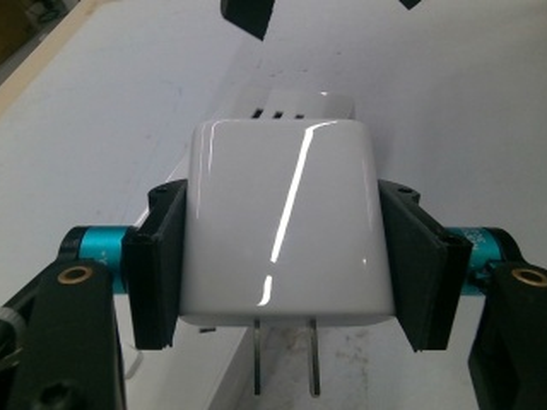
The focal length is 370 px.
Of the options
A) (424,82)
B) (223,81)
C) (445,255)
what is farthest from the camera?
(223,81)

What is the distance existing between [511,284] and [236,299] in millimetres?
56

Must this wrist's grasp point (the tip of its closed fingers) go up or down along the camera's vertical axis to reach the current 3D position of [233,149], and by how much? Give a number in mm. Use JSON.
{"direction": "up", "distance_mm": 22}

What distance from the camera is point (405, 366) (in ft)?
0.536

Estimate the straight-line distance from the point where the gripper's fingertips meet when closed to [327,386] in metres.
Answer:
0.090

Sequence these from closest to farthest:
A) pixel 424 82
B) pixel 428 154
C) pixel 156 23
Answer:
pixel 428 154
pixel 424 82
pixel 156 23

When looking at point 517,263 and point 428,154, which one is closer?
point 517,263

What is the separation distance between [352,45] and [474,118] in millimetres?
123

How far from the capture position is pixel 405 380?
0.160m

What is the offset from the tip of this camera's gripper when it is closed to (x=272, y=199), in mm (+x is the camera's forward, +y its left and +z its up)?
(-19, 2, 9)

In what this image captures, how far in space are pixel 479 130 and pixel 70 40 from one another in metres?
0.451

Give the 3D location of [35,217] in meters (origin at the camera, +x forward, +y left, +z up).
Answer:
(0.261, 0.176, -0.009)

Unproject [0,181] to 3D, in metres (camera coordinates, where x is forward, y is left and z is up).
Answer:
(0.293, 0.229, 0.019)

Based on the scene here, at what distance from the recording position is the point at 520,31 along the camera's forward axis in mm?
283

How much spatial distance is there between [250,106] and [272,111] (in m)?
0.017

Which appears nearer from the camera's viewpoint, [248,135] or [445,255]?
[445,255]

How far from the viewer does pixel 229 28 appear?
372mm

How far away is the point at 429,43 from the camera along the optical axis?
0.968ft

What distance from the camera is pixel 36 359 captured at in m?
0.050

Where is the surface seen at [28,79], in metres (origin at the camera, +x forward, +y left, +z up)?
(0.405, 0.282, 0.145)

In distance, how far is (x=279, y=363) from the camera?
172 mm

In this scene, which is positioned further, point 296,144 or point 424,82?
point 424,82

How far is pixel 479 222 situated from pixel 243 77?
0.213 metres

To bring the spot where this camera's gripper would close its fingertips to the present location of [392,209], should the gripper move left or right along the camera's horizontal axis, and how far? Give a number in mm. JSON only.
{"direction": "right", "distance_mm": 28}

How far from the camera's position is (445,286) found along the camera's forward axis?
0.076 metres

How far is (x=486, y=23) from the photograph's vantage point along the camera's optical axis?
0.297 meters

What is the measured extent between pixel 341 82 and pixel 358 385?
8.36 inches
